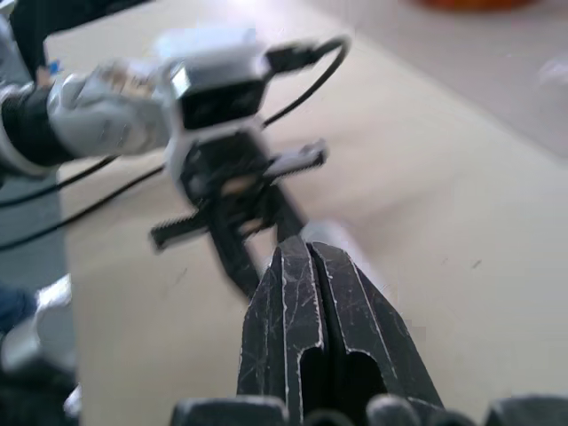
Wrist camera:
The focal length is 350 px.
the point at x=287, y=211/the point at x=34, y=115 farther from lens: the point at x=34, y=115
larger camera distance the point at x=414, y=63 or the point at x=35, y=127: the point at x=414, y=63
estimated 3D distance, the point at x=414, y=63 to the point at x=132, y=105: 30.1 cm
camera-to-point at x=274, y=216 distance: 18.9 cm
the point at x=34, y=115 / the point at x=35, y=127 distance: 0.8 cm
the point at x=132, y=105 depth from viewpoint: 23.7 cm
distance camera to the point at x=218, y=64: 14.8 cm
